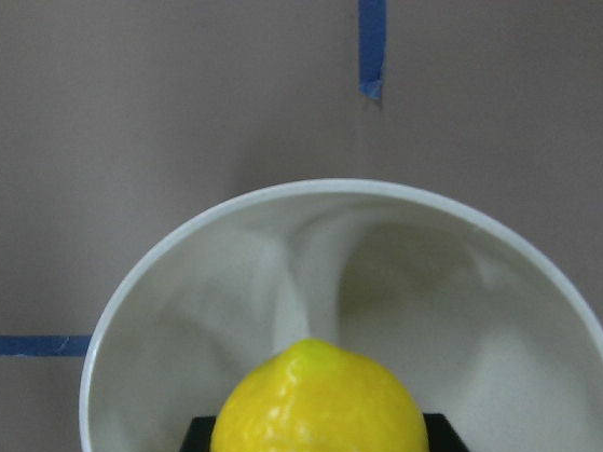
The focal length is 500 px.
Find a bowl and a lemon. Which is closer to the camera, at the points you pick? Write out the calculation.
Bowl: at (398, 274), depth: about 19.7 cm
Lemon: at (318, 434), depth: about 12.6 cm
Compare the depths: 12.6 < 19.7
Closer to the camera: lemon
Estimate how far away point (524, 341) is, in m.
0.181
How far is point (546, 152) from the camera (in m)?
0.181
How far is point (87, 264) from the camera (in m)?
0.215
